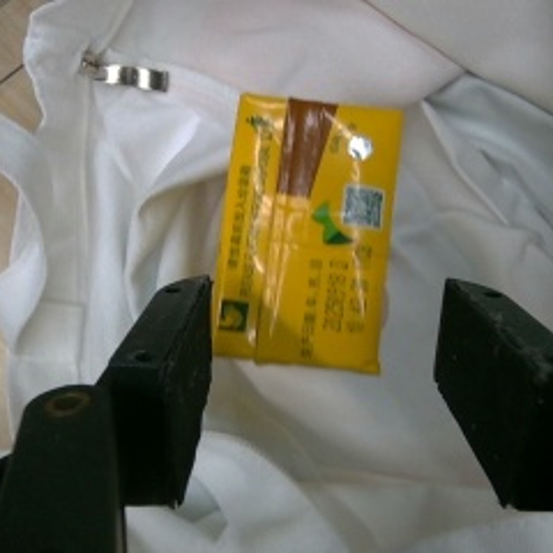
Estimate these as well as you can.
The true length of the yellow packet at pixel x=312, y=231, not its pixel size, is 0.061 metres.
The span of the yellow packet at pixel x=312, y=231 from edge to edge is 0.038 metres.
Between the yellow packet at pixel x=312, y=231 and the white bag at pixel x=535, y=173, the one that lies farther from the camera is the white bag.
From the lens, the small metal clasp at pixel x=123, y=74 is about 0.210 metres away.
